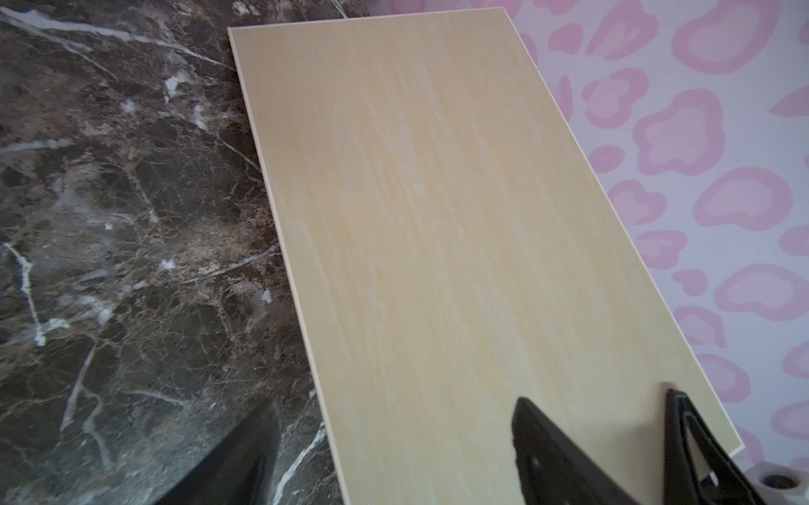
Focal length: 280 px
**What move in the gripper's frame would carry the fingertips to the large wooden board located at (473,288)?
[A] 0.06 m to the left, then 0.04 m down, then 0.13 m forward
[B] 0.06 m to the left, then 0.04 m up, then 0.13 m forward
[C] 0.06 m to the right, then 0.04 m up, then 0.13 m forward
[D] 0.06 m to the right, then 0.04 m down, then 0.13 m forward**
[D]

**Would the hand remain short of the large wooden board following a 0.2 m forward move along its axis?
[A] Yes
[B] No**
[B]

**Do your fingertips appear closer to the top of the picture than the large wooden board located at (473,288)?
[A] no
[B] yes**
[A]

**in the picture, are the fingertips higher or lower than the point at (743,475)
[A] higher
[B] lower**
[A]

